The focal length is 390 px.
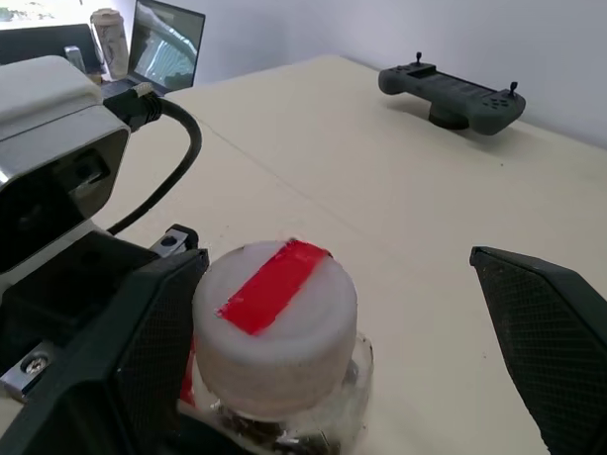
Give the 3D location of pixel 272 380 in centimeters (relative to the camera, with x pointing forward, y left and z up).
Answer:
(8.3, 0.7, -3.2)

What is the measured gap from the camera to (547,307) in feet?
0.236

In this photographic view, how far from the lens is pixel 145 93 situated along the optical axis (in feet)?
0.437

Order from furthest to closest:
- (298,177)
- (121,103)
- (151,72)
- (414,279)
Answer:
(151,72) → (298,177) → (414,279) → (121,103)

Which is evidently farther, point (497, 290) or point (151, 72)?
point (151, 72)

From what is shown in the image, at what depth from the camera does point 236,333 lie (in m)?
0.084

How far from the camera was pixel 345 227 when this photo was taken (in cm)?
38.1

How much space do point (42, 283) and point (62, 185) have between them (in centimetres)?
3.6

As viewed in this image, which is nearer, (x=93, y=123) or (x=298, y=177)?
(x=93, y=123)

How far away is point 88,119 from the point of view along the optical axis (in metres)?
0.100

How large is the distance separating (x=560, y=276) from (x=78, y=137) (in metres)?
0.112

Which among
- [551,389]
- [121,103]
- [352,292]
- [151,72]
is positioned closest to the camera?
[551,389]

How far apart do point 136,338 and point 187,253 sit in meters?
0.036

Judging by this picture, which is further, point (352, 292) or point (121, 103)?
point (121, 103)

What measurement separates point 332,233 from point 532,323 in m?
0.298

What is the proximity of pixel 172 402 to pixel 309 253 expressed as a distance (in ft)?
0.154

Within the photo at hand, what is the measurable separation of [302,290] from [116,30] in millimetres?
1153

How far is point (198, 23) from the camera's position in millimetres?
873

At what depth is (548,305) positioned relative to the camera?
0.072m

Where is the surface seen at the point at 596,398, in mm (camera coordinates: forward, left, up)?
(61, -46, -27)

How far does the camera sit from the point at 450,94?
523 mm

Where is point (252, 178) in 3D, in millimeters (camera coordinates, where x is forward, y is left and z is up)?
(449, 58, 56)

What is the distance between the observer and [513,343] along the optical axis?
8.3cm
